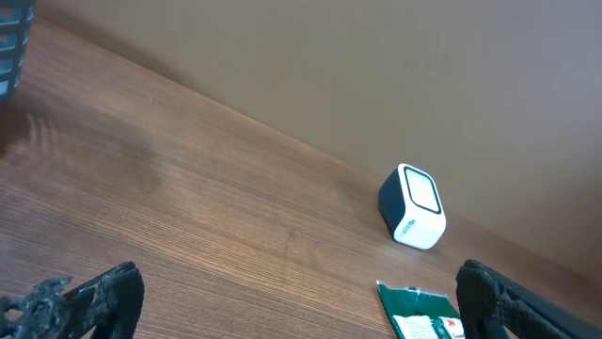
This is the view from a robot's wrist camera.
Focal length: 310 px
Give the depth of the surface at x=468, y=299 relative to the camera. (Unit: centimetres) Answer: 8.4 centimetres
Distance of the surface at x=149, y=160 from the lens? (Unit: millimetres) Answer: 358 millimetres
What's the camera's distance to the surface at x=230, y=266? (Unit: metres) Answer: 0.297 metres
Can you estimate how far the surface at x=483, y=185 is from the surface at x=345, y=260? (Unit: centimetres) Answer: 46.1 centimetres
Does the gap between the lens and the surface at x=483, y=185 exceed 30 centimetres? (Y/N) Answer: Y
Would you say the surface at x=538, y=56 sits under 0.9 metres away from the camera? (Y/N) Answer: Y
